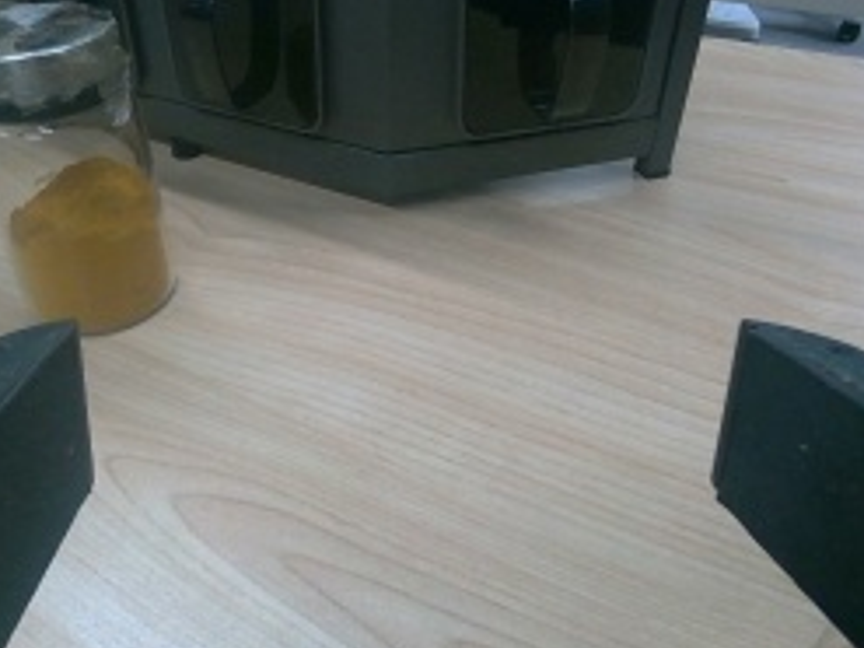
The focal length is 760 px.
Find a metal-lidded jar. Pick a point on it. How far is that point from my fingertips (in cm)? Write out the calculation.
Where the fingertips would meet: pixel (393, 364), depth ≈ 11.2 cm
Metal-lidded jar: pixel (40, 78), depth ≈ 22.8 cm
Ahead = object depth - fingertip depth = 22.8 - 11.2 = 11.6 cm
Right of the fingertips ≈ -9.7 cm
Down from the fingertips ≈ -7.7 cm
Distance = √(ahead² + right² + down²) = √(11.6² + (-9.7)² + (-7.7)²) = 17.0 cm
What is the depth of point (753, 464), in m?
0.091
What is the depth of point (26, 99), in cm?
23.1
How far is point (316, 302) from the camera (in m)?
0.299
